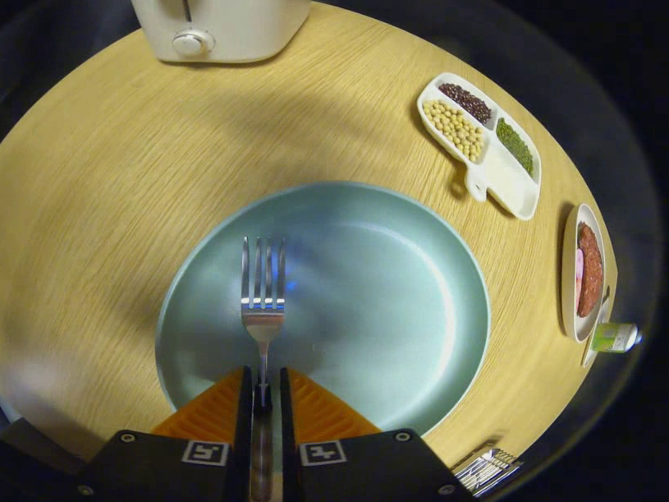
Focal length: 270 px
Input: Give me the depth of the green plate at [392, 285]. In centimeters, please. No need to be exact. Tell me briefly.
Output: Maybe 18 cm.
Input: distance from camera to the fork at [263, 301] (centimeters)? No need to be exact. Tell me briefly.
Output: The depth is 15 cm.
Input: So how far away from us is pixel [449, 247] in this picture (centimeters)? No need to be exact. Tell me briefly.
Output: About 17 cm from the camera.
